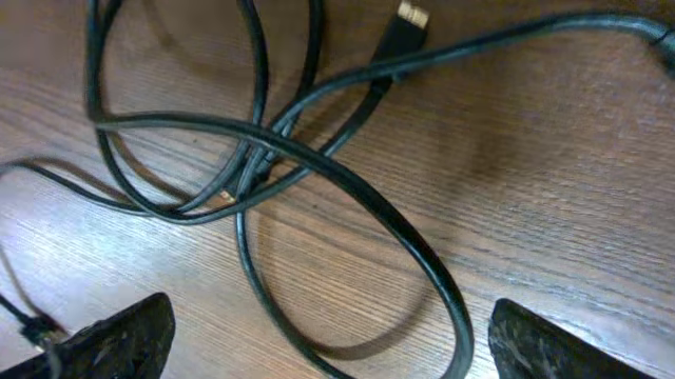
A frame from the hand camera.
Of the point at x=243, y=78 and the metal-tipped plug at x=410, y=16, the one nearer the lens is the metal-tipped plug at x=410, y=16.
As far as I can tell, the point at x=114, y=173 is 20.2 centimeters from the camera.
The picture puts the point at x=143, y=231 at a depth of 20.6 centimeters.
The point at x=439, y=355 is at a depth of 15.3 centimeters.
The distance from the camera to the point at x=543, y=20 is 11.9 centimeters.
